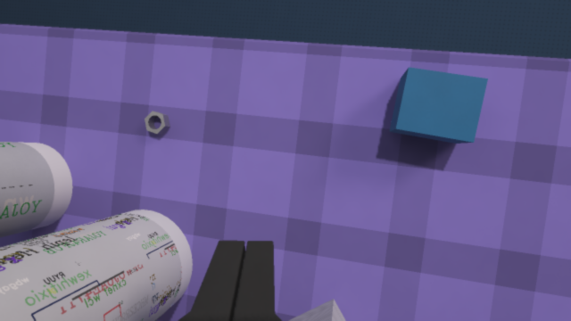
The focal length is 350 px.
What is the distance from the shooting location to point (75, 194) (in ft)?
0.779

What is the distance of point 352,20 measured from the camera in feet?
3.311

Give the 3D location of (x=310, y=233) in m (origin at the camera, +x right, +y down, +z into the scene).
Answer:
(0.015, 0.044, 0.210)

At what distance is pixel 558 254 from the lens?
18.7cm

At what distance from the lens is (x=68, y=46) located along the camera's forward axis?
23.5 centimetres

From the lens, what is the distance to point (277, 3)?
3.432ft

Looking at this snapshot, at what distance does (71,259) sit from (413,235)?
17.2 centimetres

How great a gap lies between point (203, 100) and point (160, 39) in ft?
0.162

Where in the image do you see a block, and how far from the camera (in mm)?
[438,105], 170 mm

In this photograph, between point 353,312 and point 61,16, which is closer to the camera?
point 353,312

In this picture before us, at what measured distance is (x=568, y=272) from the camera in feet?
0.612

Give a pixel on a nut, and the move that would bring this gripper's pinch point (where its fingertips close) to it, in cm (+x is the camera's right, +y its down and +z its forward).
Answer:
[152, 119], offset (-7.1, -6.6, 8.9)

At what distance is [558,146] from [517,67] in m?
0.048

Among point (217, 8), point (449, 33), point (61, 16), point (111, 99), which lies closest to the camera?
point (111, 99)

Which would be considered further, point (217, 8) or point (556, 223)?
point (217, 8)

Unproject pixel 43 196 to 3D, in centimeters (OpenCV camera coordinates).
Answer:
(-15.0, 2.2, 21.5)

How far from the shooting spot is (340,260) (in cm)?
20.7

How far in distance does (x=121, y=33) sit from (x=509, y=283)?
0.279m

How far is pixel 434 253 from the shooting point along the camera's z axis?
0.198m
